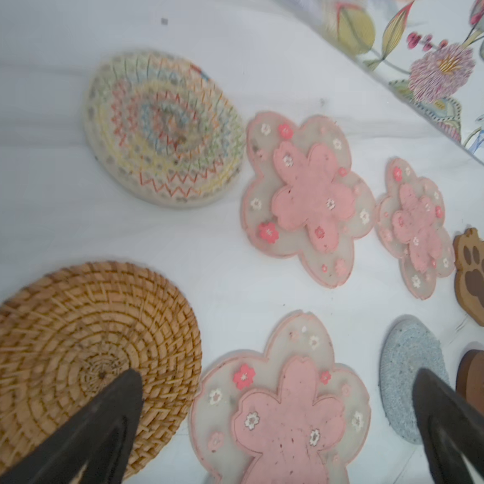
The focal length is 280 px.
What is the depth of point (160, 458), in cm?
15.8
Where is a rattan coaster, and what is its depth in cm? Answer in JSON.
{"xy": [103, 318], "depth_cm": 15.4}
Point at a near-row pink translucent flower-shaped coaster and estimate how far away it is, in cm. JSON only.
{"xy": [410, 212], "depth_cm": 33.7}
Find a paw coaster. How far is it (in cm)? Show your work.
Position in the image: (474, 283)
Edges: (475, 229), (477, 323)
Span in pixels = √((477 − 475)² + (323 − 229)²) = 94 px
True span ≈ 12.6 cm
Depth = focal length × true span / span in pixels = 280 × 12.6 / 94 = 37.5 cm
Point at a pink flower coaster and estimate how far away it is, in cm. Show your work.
Position in the image: (308, 202)
Edges: (303, 265), (315, 116)
Span in pixels = √((315 − 303)² + (265 − 116)²) = 149 px
True span ≈ 13.7 cm
Depth = focal length × true span / span in pixels = 280 × 13.7 / 149 = 25.7 cm
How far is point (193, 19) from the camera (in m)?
0.223
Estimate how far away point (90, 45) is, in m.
0.178
